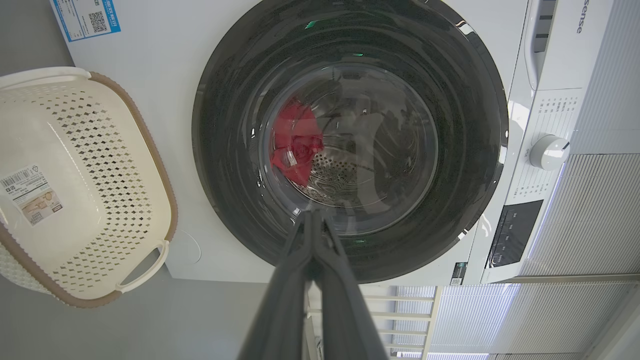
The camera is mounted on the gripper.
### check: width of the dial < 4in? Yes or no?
Yes.

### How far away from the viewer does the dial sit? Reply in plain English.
About 13.6in.

